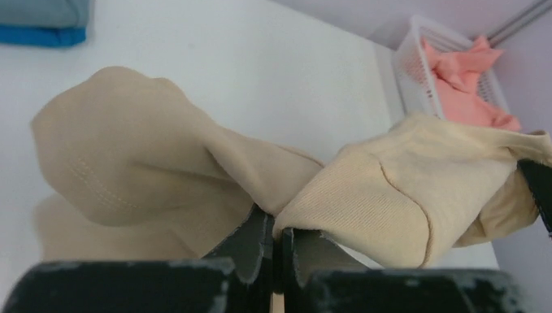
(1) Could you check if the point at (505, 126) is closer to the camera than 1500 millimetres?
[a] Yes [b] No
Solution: a
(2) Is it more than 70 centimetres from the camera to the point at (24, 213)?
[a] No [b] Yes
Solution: a
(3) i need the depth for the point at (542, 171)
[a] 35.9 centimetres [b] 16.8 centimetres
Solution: a
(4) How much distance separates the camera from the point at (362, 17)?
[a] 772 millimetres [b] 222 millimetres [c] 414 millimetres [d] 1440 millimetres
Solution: a
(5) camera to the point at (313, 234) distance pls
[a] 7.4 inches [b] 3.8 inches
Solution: b
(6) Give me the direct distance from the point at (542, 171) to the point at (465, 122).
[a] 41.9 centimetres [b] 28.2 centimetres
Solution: a
